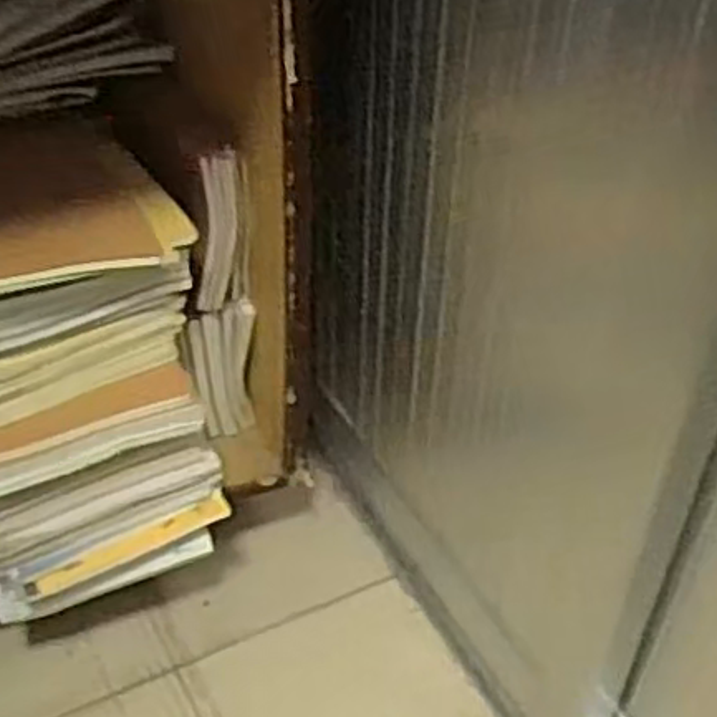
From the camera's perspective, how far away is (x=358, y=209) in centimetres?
81.4

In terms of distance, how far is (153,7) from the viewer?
2.686 feet

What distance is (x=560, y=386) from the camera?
2.306ft

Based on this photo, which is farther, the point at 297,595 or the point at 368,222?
the point at 297,595

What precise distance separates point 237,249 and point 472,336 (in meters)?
0.20

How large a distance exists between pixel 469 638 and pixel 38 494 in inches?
14.98

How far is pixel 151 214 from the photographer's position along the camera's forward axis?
760mm

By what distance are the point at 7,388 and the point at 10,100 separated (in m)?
0.23

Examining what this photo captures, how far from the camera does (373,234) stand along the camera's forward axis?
2.687ft

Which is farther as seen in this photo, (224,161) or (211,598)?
(211,598)

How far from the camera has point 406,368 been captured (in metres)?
0.86

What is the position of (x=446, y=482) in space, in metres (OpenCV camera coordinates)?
(0.072, 0.102, 0.873)

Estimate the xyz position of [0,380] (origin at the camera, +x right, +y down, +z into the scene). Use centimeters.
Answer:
(-25.3, 1.5, 74.6)

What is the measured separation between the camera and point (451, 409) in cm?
82.7

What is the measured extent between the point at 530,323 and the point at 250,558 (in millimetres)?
428

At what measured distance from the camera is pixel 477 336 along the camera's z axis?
0.77 m

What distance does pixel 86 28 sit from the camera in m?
0.81

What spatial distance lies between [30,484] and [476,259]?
0.36 metres

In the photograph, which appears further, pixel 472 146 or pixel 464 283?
pixel 464 283

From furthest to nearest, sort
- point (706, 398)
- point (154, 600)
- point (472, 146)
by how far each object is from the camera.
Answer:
point (154, 600)
point (472, 146)
point (706, 398)

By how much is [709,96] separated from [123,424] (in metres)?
0.49

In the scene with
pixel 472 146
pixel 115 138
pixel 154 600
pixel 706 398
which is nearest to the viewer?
pixel 706 398

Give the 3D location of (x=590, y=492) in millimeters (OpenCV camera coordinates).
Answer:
(154, 89, 711)
